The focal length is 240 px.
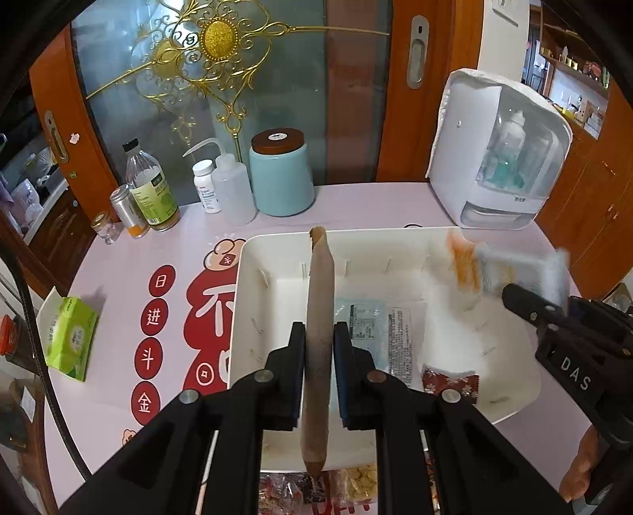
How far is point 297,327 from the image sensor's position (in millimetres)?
114

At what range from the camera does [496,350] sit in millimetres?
240

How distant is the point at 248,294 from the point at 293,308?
0.08 meters

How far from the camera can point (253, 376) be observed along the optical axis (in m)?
0.08

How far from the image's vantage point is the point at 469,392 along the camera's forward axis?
0.22 meters

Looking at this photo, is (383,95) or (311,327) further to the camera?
(383,95)

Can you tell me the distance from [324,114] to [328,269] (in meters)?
0.42

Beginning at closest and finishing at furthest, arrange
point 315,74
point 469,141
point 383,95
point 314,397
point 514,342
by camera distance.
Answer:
point 314,397, point 514,342, point 469,141, point 315,74, point 383,95

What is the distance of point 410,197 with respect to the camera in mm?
469

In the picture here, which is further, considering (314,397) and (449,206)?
(449,206)

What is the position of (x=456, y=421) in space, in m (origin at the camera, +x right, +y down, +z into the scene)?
(0.041, 0.044, 0.051)

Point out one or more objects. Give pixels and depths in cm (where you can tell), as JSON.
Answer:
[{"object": "white storage bin", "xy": [510, 400]}, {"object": "brown paper biscuit packet", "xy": [318, 337], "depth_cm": 10.9}]

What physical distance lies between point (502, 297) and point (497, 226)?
0.38 metres

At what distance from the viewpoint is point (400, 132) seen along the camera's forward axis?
42.8 cm

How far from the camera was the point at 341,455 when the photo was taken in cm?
17.8

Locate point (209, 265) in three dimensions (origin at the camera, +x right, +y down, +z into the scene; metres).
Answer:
(-0.170, -0.005, 0.368)

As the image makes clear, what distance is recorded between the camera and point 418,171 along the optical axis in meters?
0.50

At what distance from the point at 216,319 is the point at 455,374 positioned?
0.32 meters
